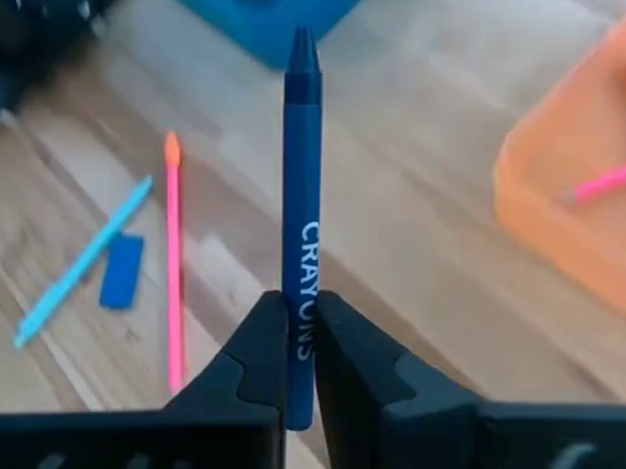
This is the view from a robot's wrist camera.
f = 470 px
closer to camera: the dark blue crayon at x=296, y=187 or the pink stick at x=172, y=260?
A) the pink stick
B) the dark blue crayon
B
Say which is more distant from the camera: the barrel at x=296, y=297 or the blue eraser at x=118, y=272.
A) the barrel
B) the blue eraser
B
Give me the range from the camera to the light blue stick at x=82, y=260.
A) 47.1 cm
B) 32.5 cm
B
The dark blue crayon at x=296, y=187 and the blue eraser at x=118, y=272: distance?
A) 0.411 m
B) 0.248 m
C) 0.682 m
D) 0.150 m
B
